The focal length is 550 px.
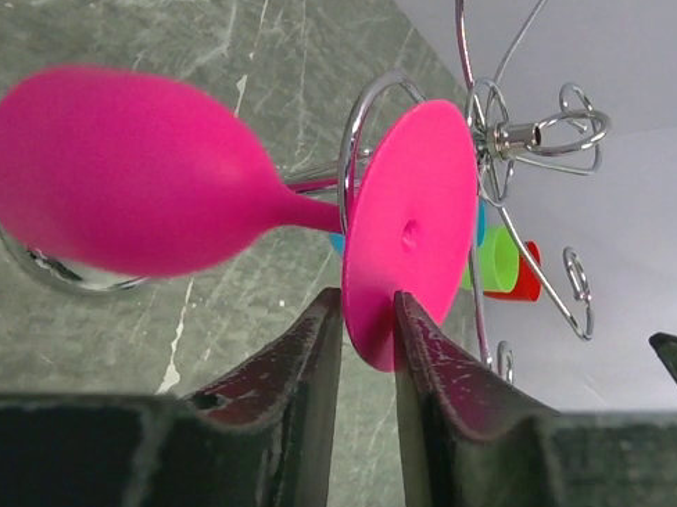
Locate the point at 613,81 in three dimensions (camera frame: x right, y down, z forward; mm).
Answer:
(441, -277, 829)

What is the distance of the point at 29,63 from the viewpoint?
0.389 metres

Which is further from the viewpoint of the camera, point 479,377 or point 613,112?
point 613,112

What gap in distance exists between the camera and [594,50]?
77.6cm

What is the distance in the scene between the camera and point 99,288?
41.6cm

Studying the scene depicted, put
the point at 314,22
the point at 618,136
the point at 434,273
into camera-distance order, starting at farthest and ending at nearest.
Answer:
the point at 618,136
the point at 314,22
the point at 434,273

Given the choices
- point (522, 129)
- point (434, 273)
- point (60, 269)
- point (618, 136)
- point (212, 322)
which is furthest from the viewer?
point (618, 136)

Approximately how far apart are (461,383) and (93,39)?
442mm

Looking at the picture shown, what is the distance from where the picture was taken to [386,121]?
751mm

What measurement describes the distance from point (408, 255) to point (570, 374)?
2.726ft

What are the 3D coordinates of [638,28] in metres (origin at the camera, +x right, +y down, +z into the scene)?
(0.417, -0.313, 0.711)

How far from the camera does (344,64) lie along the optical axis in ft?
2.238

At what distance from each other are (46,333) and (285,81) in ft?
1.142

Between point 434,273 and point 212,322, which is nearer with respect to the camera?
point 434,273

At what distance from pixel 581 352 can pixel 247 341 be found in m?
0.596

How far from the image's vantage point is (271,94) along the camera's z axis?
577 mm

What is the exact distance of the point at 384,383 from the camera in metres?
0.732

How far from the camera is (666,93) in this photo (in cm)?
82.4

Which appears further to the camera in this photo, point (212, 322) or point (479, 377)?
point (212, 322)

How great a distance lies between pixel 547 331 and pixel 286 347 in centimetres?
90.1

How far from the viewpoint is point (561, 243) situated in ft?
3.129

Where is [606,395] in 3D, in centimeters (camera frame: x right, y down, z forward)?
(42.2, 22.3, 83.2)

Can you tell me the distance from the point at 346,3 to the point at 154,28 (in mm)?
304
